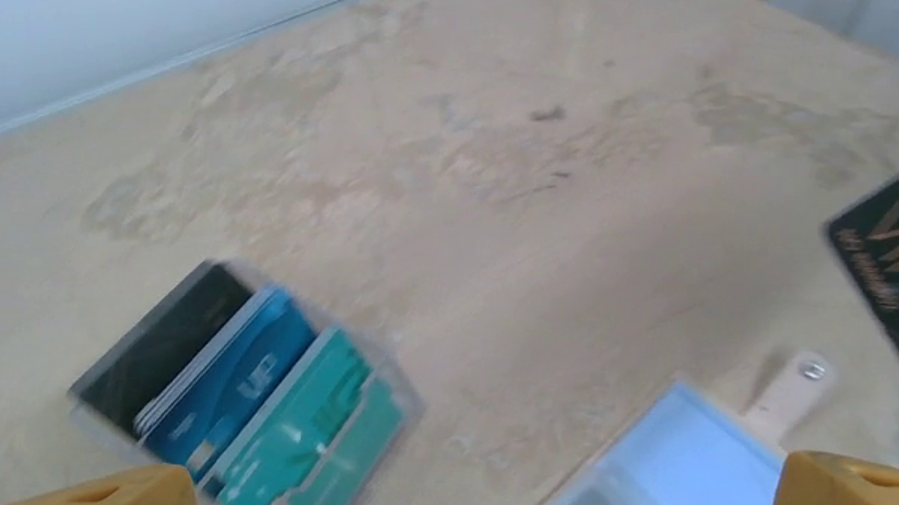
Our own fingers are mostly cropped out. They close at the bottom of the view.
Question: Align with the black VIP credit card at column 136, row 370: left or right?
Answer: Left.

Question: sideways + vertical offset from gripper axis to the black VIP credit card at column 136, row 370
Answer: 0.156 m to the left, 0.085 m down.

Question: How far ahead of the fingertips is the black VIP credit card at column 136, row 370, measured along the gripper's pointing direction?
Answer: 0.146 m.

